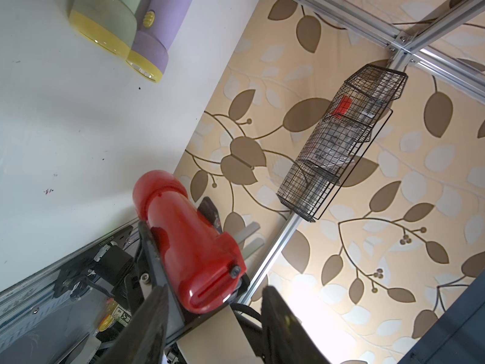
Relative to my fingers, the purple flashlight located at (166, 11) is on my left.
To be aimed dead at the purple flashlight located at (166, 11), I should move in my camera view up.
